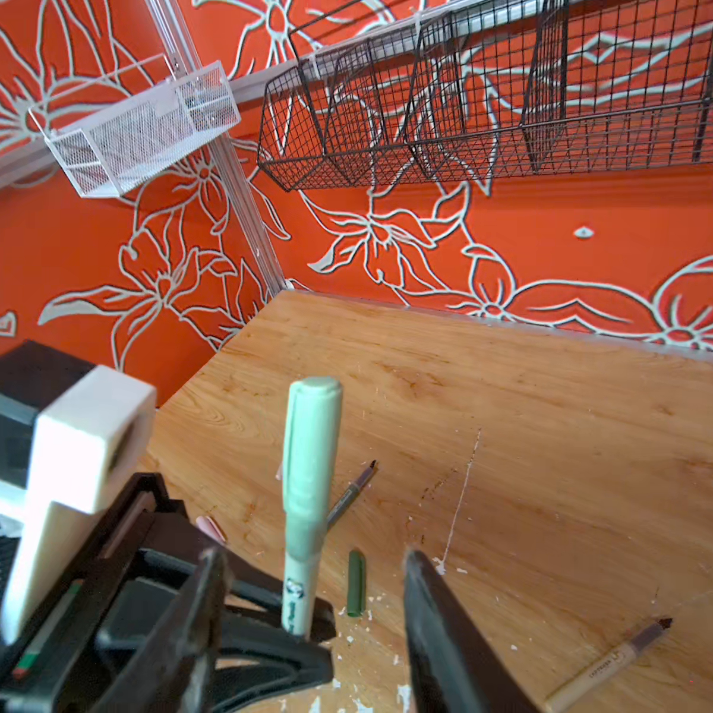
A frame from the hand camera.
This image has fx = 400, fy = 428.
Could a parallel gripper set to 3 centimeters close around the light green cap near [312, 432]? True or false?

True.

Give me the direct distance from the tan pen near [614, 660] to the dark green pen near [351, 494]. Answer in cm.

About 26.7 centimeters apart.

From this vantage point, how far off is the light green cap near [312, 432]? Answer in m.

0.106 meters, roughly.

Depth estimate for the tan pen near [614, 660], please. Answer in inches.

12.2 inches, roughly.

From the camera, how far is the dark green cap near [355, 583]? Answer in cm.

Estimated at 41.2 centimeters.

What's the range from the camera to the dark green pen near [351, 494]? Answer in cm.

That's 49.1 centimeters.

